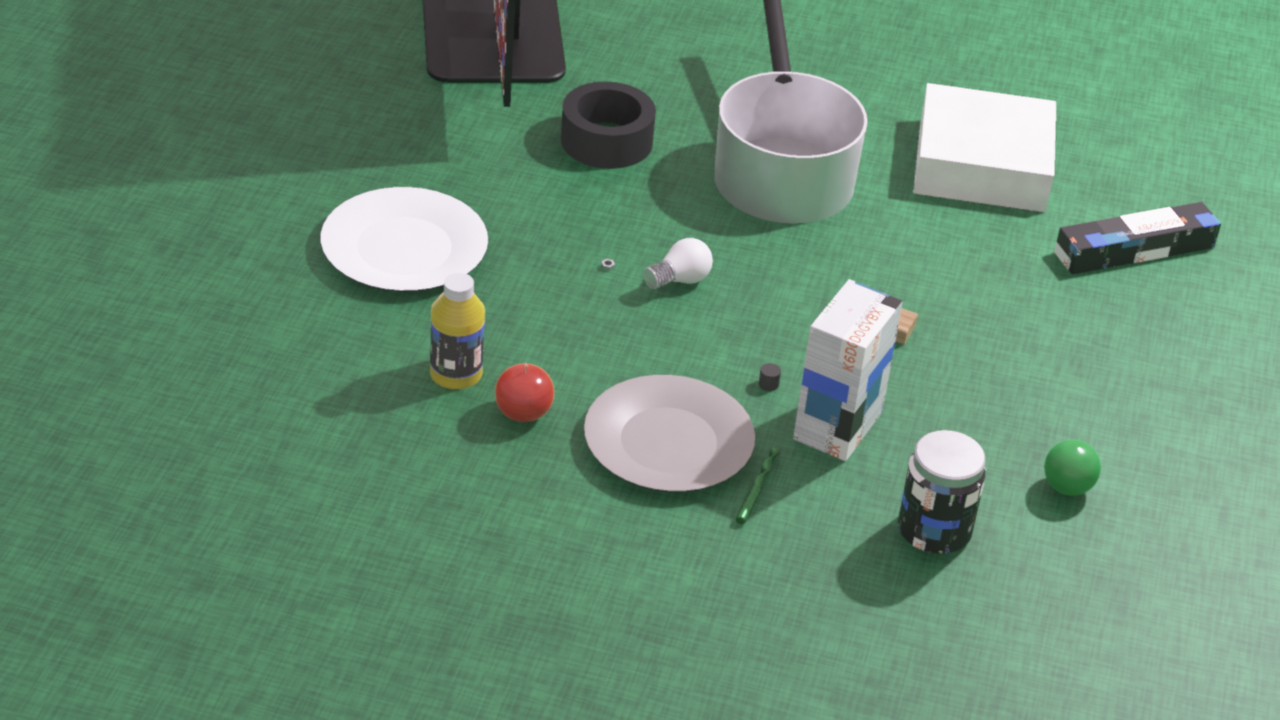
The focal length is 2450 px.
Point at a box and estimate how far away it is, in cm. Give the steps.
Pixel: (986, 148)
Opposite edges: (919, 138), (1053, 157)
Apparent size = √((1053 − 919)² + (157 − 138)²) = 135 px
Actual size ≈ 15.8 cm
Depth = focal length × actual size ÷ apparent size = 2450 × 15.8 ÷ 135 = 286.7 cm
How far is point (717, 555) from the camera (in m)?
2.395
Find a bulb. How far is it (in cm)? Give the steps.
Pixel: (680, 264)
Opposite edges: (656, 288), (706, 246)
Apparent size = √((706 − 656)² + (288 − 246)²) = 65 px
Actual size ≈ 7.3 cm
Depth = focal length × actual size ÷ apparent size = 2450 × 7.3 ÷ 65 = 275.2 cm
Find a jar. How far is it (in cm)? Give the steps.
Pixel: (942, 492)
Opposite edges: (928, 551), (955, 432)
Apparent size = √((955 − 928)² + (551 − 432)²) = 122 px
Actual size ≈ 12.0 cm
Depth = focal length × actual size ÷ apparent size = 2450 × 12.0 ÷ 122 = 241.0 cm
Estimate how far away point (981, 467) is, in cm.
236.3
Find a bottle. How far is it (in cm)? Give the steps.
Pixel: (457, 334)
Opposite edges: (431, 330), (483, 331)
Apparent size = √((483 − 431)² + (331 − 330)²) = 52 px
Actual size ≈ 5.3 cm
Depth = focal length × actual size ÷ apparent size = 2450 × 5.3 ÷ 52 = 249.7 cm
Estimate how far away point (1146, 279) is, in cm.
277.7
